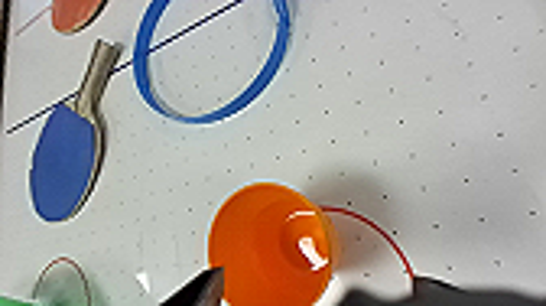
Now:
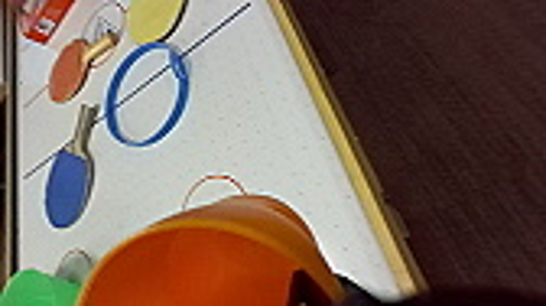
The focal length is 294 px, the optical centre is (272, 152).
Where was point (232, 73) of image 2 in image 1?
[391, 17]
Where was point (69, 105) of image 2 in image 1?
[78, 38]
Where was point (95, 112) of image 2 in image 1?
[118, 54]
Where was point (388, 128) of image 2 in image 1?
hidden
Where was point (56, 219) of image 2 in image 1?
[42, 204]
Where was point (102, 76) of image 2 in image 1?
[131, 2]
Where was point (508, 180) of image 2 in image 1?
out of view
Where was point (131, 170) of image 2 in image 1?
[167, 159]
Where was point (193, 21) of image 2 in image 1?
out of view
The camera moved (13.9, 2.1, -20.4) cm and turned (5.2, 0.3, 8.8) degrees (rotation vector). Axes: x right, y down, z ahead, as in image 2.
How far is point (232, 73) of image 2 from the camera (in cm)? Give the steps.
In image 1: (391, 17)
Lens distortion: small
Without the rotation = (391, 17) rotated by (-5.2, -0.3, -8.8) degrees = (366, 33)
Parallax in x = 366 - 232 = 134 px
Pixels from centre = 366 - 272 = 94 px
Depth = (focal length * move right - pixels from centre * move ahead) / parallax = (294 * 13.9 - 94 * (-20.4)) / 134 = (4086.6 - (-1917.6)) / 134 = 6004.2 / 134 = 44.8 cm
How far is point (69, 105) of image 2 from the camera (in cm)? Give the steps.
In image 1: (78, 38)
Lens distortion: small
Without the rotation = (78, 38) rotated by (-5.2, -0.3, -8.8) degrees = (68, 97)
Parallax in y = 97 - 105 = -8 px, too small to triangulate
Depth by eye ~ 67.3 cm
